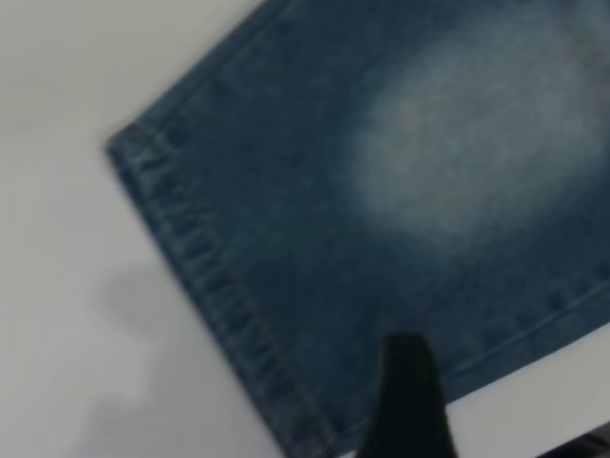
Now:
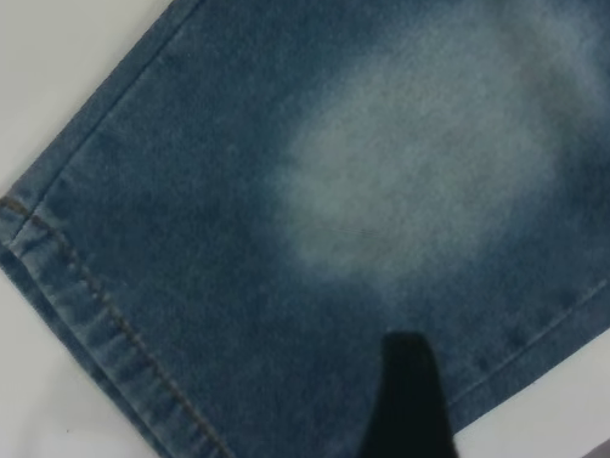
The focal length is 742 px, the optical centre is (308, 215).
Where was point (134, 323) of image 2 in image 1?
[222, 244]
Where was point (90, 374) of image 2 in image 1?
[179, 283]
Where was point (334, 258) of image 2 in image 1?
[399, 211]
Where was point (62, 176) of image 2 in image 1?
[180, 112]
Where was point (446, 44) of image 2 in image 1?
[515, 37]
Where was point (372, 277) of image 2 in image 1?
[430, 232]
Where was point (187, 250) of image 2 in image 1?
[274, 188]
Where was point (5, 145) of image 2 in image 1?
[137, 83]
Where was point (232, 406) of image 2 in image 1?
[297, 328]
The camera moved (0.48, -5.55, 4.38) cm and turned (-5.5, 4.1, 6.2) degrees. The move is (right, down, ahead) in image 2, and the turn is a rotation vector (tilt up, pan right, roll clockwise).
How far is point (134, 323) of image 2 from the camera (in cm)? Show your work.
Match in image 1: (222, 244)
Lens distortion: small
With the camera's turn undone = (222, 244) rotated by (5.5, -4.1, -6.2) degrees = (168, 185)
Shift in y = 185 - 323 = -138 px
Pixels from centre = 185 - 215 = -30 px
Depth = (focal length * move down - pixels from centre * move ahead) / shift = (742 * (-5.55) - (-30) * 4.38) / (-138) = (-4118.1 - (-131.4)) / (-138) = -3986.7 / (-138) = 28.9 cm
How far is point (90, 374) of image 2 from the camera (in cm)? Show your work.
Match in image 1: (179, 283)
Lens distortion: small
With the camera's turn undone = (179, 283) rotated by (5.5, -4.1, -6.2) degrees = (129, 229)
Shift in y = 229 - 374 = -145 px
Pixels from centre = 229 - 215 = 14 px
Depth = (focal length * move down - pixels from centre * move ahead) / shift = (742 * (-5.55) - 14 * 4.38) / (-145) = (-4118.1 - 61.32) / (-145) = -4179.42 / (-145) = 28.8 cm
